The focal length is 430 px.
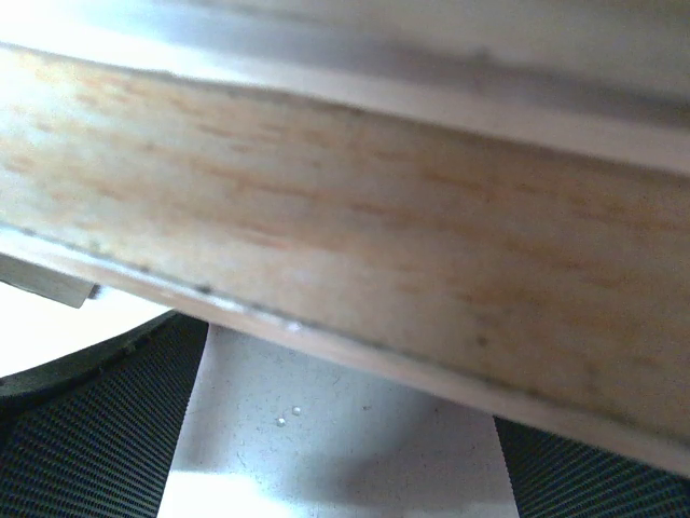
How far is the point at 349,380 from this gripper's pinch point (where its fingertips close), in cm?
2.4

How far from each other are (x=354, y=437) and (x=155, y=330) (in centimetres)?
7.5

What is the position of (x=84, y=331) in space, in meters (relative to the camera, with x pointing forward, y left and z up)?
(0.160, 0.098, -0.026)

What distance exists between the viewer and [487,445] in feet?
0.469

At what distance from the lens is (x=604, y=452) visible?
0.253ft

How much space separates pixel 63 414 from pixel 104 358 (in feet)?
0.060

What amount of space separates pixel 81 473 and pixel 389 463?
94mm

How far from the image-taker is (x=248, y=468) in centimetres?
14.4

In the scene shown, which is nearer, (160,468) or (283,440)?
(160,468)

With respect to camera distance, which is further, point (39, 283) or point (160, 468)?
point (39, 283)

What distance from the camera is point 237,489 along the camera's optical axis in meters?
0.142

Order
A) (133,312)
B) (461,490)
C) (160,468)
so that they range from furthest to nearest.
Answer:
(133,312) → (461,490) → (160,468)

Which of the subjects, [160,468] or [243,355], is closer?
[160,468]

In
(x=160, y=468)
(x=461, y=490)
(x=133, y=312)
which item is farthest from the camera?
(x=133, y=312)

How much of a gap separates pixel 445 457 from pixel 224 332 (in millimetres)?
89

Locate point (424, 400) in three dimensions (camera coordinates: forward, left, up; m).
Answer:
(0.148, -0.028, -0.048)

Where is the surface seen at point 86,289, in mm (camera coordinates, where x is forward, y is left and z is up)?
(161, 98, -10)

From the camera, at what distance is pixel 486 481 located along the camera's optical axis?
5.50 inches

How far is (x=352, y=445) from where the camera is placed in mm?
145

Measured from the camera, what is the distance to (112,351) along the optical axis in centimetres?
9.6

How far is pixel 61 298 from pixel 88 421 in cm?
9.3

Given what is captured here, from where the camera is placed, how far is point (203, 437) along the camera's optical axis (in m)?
0.147

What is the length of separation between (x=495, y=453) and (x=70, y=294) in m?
0.161

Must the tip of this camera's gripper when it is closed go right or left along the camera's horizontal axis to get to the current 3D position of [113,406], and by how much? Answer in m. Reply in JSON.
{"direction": "left", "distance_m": 0.047}

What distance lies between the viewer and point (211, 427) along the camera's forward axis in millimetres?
148

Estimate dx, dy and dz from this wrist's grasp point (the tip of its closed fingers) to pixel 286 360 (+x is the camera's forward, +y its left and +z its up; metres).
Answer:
(0.004, 0.019, -0.018)
